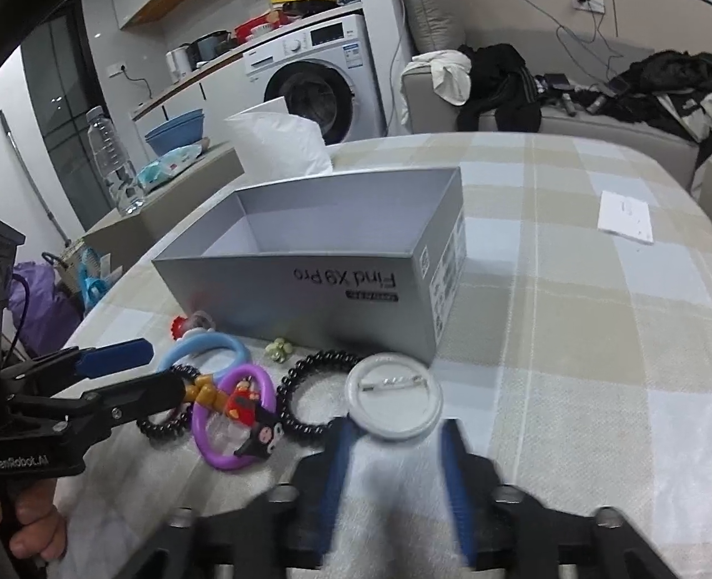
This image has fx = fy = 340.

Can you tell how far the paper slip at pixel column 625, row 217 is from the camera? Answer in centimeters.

21.9 cm

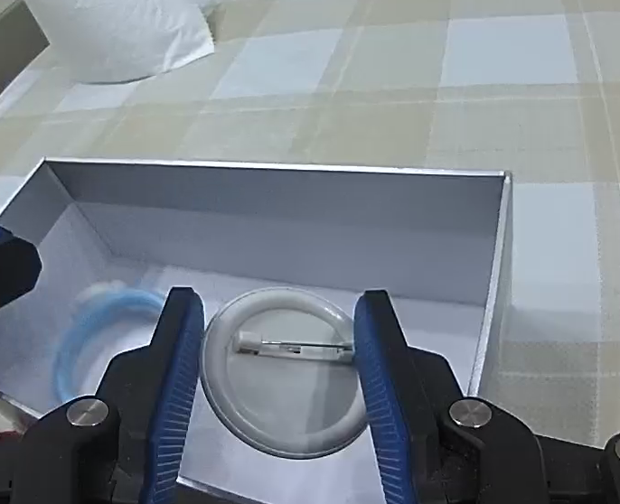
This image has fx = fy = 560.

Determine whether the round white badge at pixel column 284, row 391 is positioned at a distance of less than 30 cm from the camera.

yes

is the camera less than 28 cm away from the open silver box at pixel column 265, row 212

yes

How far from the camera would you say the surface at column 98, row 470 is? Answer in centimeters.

7.2 cm

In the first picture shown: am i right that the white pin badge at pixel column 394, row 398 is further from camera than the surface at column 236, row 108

no

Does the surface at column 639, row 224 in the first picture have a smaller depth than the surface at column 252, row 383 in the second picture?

no

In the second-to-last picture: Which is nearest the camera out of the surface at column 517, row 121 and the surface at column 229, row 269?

the surface at column 229, row 269

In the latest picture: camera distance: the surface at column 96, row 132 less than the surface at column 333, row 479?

no

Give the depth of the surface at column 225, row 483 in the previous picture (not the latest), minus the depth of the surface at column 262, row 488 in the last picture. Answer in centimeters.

-3.3 cm

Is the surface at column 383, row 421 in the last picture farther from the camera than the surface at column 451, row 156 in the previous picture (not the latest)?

no

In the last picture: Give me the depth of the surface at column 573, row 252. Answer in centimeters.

19.1 cm

